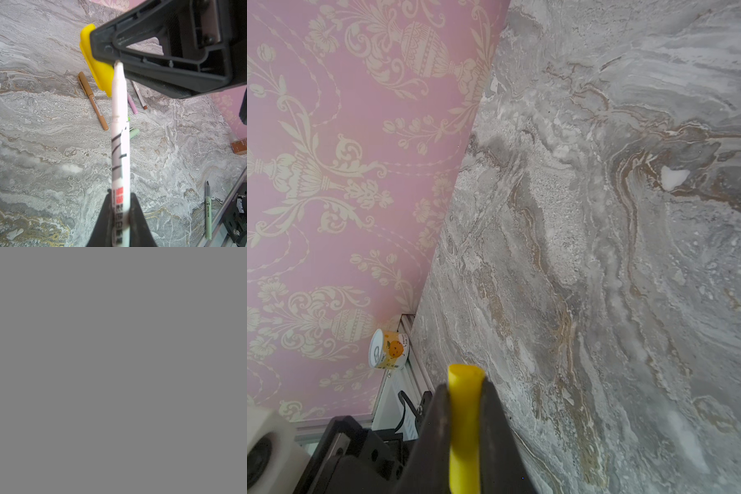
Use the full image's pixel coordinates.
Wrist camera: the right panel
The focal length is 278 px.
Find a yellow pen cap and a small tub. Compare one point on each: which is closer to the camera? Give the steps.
Yellow pen cap: at (465, 411), depth ≈ 8.7 cm
Small tub: at (388, 349), depth ≈ 58.0 cm
Depths: 8.7 < 58.0
Closer to the camera: yellow pen cap
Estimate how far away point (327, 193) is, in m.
0.53
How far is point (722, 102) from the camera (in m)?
0.21
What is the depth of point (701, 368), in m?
0.19
